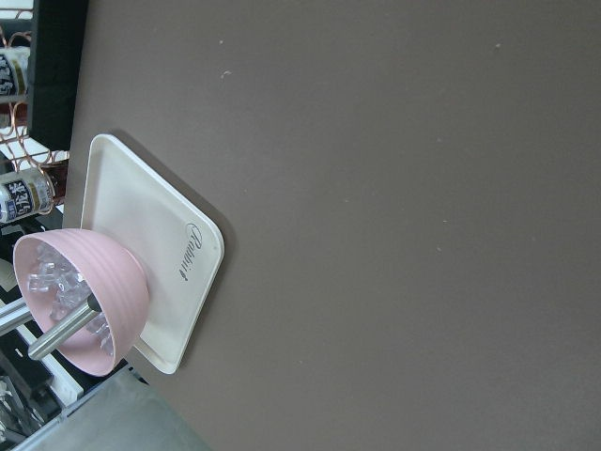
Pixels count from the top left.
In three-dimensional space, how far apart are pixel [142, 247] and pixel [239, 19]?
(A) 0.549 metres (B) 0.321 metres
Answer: (B) 0.321 metres
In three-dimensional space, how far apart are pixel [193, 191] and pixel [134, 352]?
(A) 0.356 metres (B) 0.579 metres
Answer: (A) 0.356 metres
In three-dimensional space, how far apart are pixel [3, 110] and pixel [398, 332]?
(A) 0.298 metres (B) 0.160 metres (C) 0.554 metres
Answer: (C) 0.554 metres
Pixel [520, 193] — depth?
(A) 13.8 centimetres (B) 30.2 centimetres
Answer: (B) 30.2 centimetres
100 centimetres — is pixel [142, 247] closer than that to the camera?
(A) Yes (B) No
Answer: (A) Yes
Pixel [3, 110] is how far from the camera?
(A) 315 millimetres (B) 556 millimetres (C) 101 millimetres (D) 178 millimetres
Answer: (B) 556 millimetres
